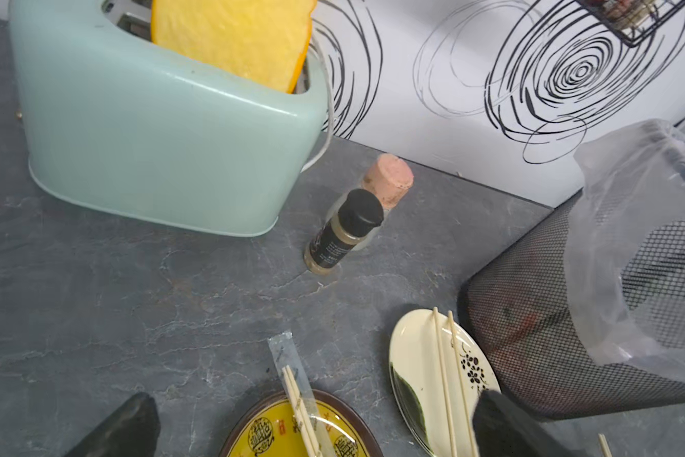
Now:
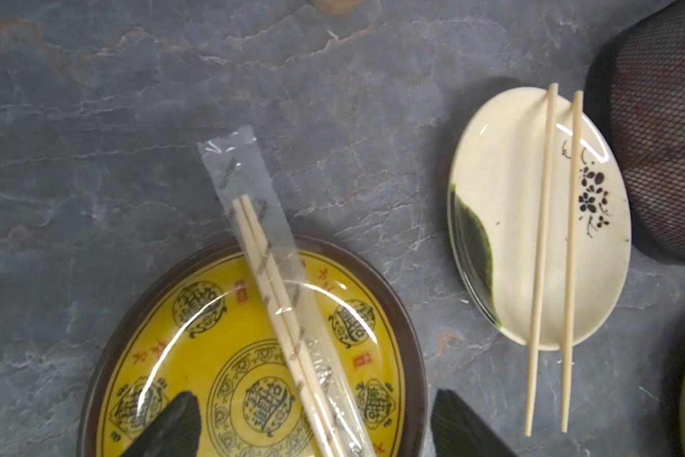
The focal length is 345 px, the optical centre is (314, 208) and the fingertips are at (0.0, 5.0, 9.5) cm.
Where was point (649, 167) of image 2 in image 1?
[496, 352]
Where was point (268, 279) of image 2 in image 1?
[300, 412]
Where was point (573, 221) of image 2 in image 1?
[464, 388]
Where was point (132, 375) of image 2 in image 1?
out of view
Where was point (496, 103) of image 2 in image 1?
[407, 317]
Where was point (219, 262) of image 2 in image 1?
[272, 405]
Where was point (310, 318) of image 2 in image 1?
[323, 440]
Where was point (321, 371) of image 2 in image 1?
out of view
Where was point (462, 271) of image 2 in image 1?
[406, 420]
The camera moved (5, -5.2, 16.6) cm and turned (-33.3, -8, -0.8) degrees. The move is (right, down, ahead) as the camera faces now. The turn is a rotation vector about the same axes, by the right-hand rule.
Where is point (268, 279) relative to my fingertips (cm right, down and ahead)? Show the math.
In image 1: (300, 412)
Lens distortion: small, but non-square pixels can throw off triangulation
Estimated depth ≈ 14.8 cm
Right of the camera ≈ -2.0 cm
Down from the camera ≈ 2.8 cm
Offset = (right, down, depth) - fingertips = (-2.0, 2.8, 14.8) - (0.0, 5.0, 9.5) = (-2.0, -2.2, 5.3) cm
If I closed now, would that point be between the fingertips? no
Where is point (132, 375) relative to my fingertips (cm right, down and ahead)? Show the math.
In image 1: out of view, so can't triangulate
Estimated depth ≈ 14.0 cm
Right of the camera ≈ -7.4 cm
Down from the camera ≈ 6.3 cm
Offset = (right, down, depth) - fingertips = (-7.4, 6.3, 14.0) - (0.0, 5.0, 9.5) = (-7.4, 1.3, 4.5) cm
If I closed now, would that point be between the fingertips? no
